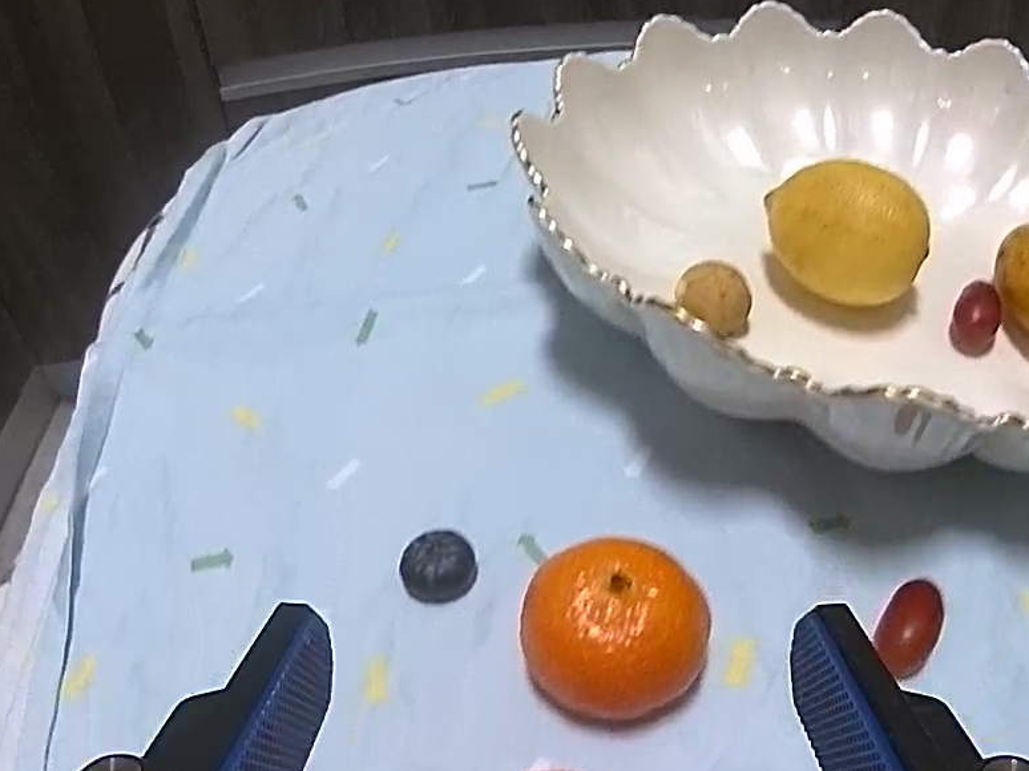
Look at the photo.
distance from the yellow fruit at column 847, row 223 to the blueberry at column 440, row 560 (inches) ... 6.8
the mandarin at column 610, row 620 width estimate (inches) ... 1.7
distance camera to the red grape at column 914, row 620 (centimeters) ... 19.6
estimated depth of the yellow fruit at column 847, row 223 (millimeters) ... 263
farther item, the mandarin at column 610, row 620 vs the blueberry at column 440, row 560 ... blueberry
